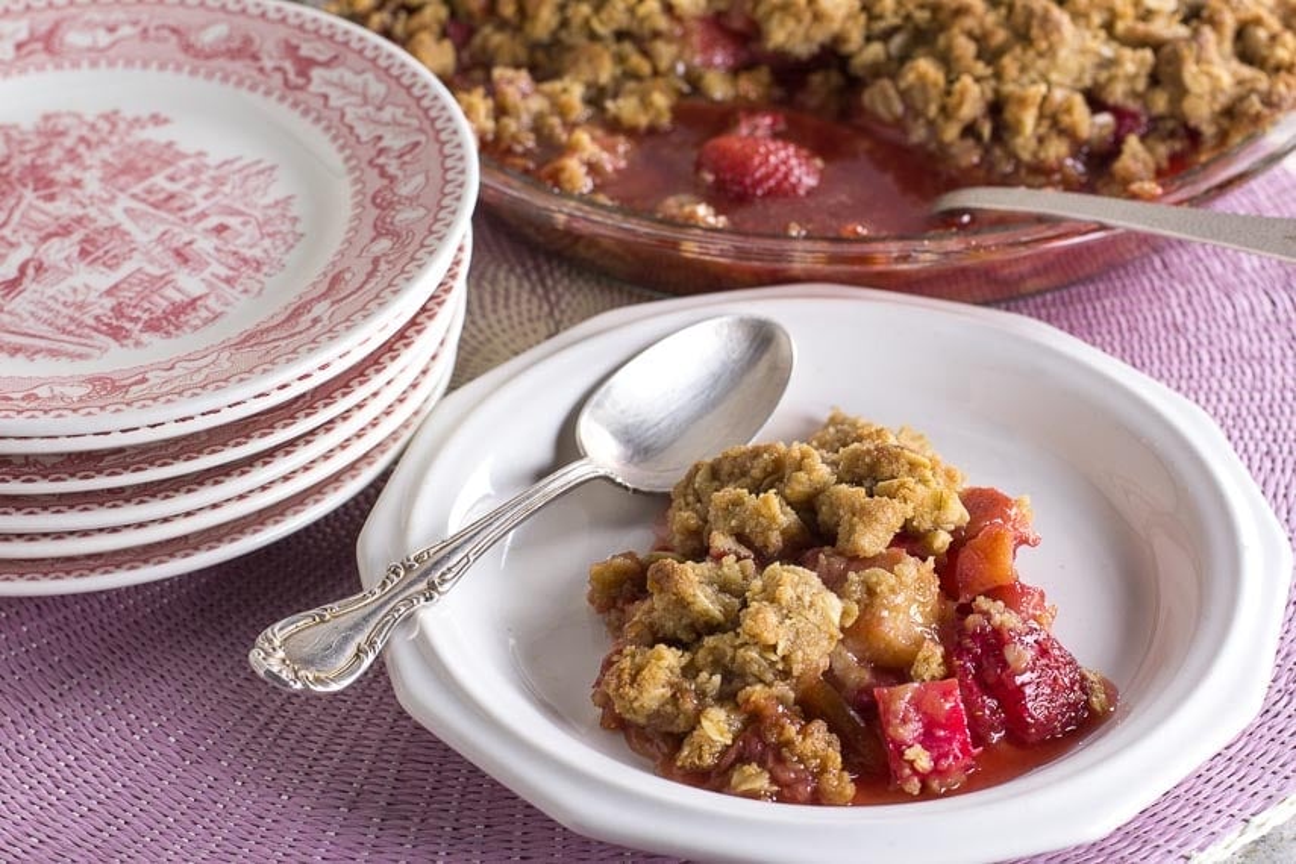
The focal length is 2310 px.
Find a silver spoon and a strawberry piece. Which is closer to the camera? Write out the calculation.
Silver spoon: pixel (613, 443), depth ≈ 51.6 cm
Strawberry piece: pixel (1016, 678), depth ≈ 44.7 cm
Compare the depths: 44.7 < 51.6
Closer: strawberry piece
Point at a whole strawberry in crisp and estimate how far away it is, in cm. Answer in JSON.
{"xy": [757, 162], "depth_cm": 61.0}
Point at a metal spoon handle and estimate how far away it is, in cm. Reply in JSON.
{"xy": [393, 596], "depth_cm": 46.2}
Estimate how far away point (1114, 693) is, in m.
0.463
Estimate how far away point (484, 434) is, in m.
0.509
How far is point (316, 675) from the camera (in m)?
0.448
